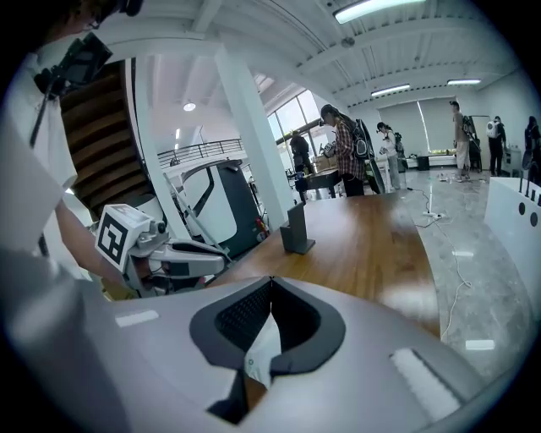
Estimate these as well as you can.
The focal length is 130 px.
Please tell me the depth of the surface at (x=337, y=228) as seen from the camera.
0.48 m
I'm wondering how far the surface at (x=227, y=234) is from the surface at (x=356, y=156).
1.55 m
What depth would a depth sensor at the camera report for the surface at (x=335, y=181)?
1.33 m
